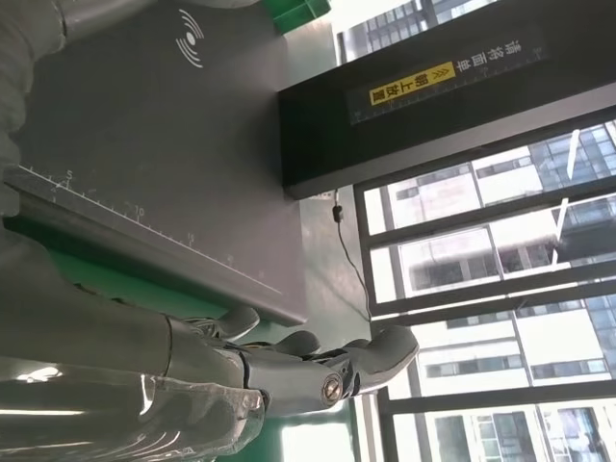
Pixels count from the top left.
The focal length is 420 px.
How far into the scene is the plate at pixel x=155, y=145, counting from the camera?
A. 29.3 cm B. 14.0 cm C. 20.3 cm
A.
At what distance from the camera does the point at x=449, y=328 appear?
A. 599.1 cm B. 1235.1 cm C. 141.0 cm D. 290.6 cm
D.
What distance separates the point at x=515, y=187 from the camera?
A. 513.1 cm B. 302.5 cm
B.
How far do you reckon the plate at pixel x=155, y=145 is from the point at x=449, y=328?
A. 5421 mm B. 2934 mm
B.
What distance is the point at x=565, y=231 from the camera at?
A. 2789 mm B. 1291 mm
A.
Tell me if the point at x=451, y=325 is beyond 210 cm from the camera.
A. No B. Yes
B.
